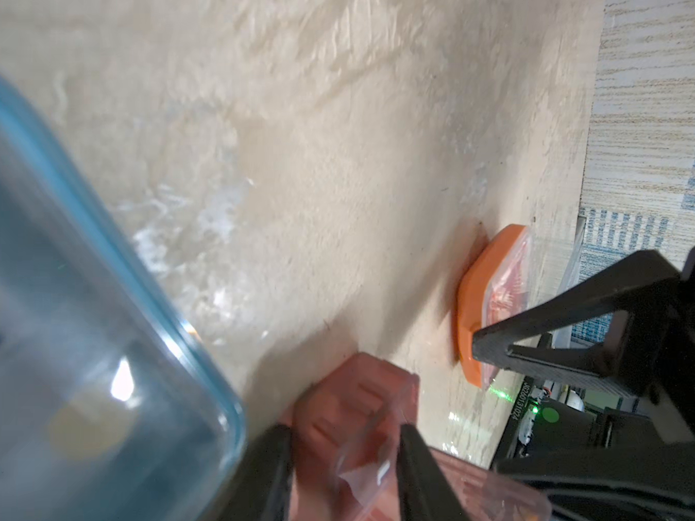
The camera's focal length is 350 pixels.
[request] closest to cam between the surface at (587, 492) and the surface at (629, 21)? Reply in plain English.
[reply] That would be the surface at (587, 492).
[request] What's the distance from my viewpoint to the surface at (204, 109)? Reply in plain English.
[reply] It's roughly 6.2 cm from the lens.
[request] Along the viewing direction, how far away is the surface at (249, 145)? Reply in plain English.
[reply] Its depth is about 7.0 cm.
